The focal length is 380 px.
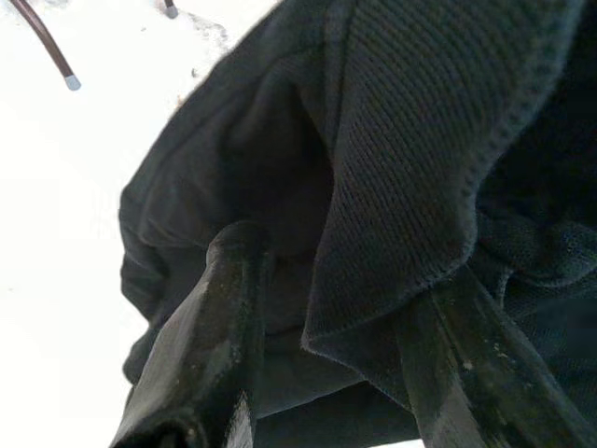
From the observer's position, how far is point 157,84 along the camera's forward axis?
2.690 feet

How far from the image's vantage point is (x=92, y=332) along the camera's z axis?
57.5cm

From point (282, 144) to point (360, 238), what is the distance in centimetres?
3.6

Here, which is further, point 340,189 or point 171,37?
point 171,37

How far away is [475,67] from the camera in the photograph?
0.05 metres

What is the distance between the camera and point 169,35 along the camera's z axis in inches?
35.51

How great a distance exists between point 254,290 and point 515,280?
0.06 metres

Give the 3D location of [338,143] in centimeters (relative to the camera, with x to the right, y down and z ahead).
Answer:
(0.6, -1.4, 6.8)

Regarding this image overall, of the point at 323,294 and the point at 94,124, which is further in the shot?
the point at 94,124

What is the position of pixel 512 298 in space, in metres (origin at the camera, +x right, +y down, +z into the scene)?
(0.049, 0.018, 0.089)

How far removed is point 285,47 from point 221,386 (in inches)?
2.39

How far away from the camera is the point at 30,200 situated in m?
0.59

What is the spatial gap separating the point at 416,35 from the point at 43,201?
696 millimetres

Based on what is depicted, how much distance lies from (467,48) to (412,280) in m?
0.04

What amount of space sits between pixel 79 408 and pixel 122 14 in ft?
2.61

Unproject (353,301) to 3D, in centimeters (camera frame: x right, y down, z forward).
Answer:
(1.0, 1.5, 7.4)

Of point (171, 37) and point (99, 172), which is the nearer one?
point (99, 172)

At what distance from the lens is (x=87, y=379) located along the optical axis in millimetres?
549

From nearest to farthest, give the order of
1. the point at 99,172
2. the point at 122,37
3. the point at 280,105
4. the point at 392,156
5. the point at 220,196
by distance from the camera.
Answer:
the point at 392,156 → the point at 280,105 → the point at 220,196 → the point at 99,172 → the point at 122,37

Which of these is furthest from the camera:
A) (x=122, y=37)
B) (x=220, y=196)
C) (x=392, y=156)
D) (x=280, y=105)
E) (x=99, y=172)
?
(x=122, y=37)

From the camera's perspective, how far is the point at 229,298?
0.07 metres

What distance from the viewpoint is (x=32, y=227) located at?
582 millimetres

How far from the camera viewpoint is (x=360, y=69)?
61 millimetres
